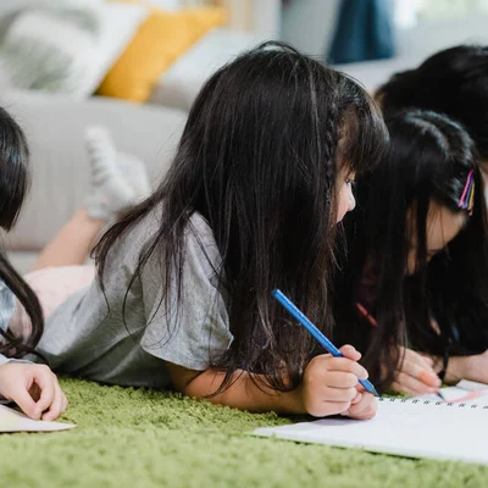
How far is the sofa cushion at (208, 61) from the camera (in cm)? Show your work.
Edges: (160, 105), (239, 31)
True size ≈ 19.6 cm
Apparent size = √((239 - 160)² + (105 - 31)²) = 108 px
Focal length ≈ 1990 px
Distance = focal length · true size / apparent size = 1990 · 19.6 / 108 = 361.1 cm
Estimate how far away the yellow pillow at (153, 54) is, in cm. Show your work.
Edges: (96, 93), (225, 10)
True size ≈ 28.1 cm
Apparent size = √((225 - 96)² + (93 - 10)²) = 153 px
Distance = focal length · true size / apparent size = 1990 · 28.1 / 153 = 365.5 cm
